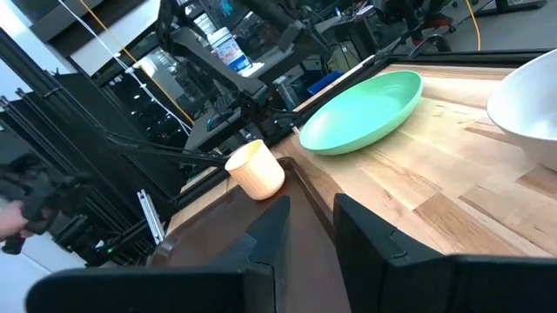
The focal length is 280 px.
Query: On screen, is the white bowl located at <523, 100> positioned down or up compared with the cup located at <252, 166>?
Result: up
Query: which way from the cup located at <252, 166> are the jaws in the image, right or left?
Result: right
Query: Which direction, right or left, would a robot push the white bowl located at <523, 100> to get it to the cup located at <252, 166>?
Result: left
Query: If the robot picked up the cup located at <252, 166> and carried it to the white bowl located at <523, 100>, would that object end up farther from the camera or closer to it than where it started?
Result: closer
